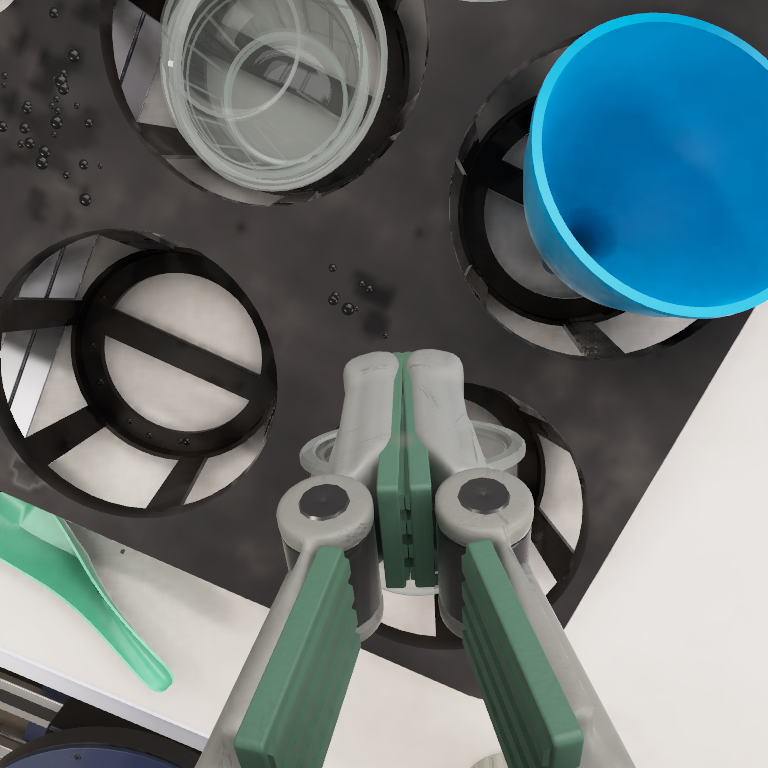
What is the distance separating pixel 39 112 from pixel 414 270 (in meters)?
0.113

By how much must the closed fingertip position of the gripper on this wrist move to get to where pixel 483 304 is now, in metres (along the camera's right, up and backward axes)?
(0.025, 0.034, -0.061)

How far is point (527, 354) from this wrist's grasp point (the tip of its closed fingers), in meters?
0.070

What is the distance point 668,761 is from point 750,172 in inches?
9.25

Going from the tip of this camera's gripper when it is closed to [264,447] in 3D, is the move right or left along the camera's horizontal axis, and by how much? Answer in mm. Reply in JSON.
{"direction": "left", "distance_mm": 41}

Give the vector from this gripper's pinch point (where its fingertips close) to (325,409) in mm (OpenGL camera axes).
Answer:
(-22, 3, -62)

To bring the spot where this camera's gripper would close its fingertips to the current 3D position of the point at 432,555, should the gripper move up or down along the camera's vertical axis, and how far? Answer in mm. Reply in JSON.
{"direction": "down", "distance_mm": 19}

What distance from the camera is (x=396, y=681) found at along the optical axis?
0.889 ft

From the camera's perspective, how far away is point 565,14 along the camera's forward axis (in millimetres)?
173

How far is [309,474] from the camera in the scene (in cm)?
20.6

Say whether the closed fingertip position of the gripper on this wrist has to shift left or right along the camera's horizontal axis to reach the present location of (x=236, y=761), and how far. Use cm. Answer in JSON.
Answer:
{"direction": "left", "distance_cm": 2.1}

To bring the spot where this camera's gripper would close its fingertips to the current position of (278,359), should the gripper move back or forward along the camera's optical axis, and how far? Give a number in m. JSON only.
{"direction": "forward", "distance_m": 0.059}

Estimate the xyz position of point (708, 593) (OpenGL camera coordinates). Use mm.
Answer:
(127, -82, -257)

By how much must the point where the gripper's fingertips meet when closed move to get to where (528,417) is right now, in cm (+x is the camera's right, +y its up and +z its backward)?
(4.6, -0.1, -9.4)

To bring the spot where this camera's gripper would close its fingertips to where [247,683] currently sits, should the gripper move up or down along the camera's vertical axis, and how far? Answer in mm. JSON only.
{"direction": "down", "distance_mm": 25}

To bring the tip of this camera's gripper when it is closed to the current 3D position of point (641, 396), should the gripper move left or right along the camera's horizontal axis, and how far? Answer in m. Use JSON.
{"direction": "right", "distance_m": 0.071}

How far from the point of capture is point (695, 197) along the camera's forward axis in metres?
0.195

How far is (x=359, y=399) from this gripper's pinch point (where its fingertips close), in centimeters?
1.5

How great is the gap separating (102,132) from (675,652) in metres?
0.276

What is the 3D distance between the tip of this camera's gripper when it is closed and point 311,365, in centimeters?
6.7
